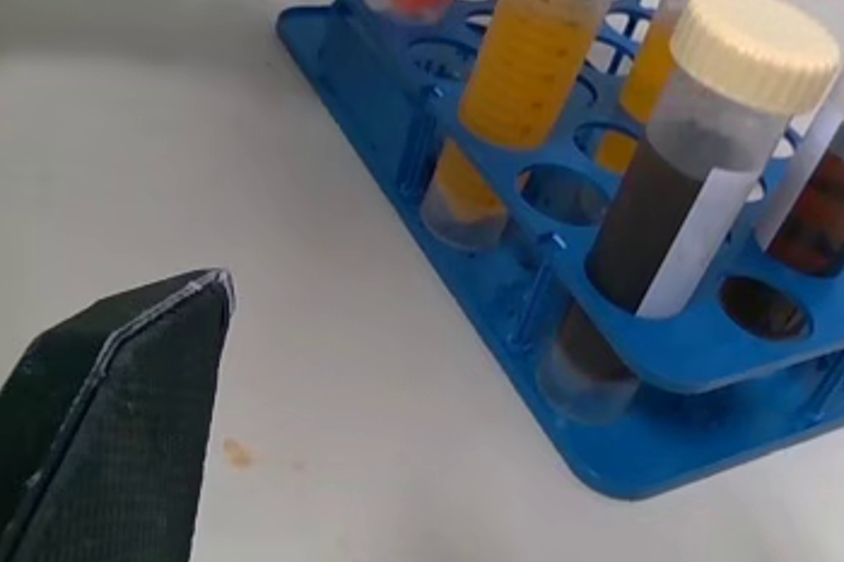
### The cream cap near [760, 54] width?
~3.4 cm

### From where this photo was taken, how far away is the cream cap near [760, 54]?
~19.4 cm

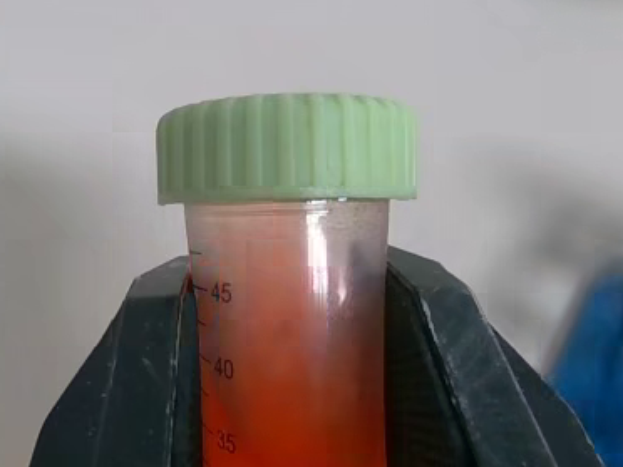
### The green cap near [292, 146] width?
~1.2 cm

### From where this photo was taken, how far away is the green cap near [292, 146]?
~7.6 cm

